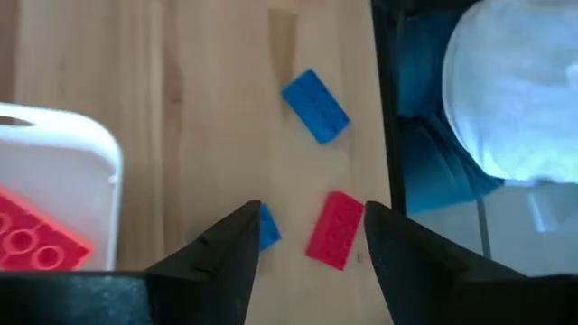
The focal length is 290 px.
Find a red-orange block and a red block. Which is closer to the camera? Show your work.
Red-orange block: at (36, 239), depth ~ 16.3 cm
Red block: at (336, 229), depth ~ 26.7 cm
Compare the depths: 16.3 < 26.7
Closer to the camera: red-orange block
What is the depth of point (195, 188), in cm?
22.5
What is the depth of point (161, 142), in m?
0.22
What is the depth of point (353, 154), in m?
0.30
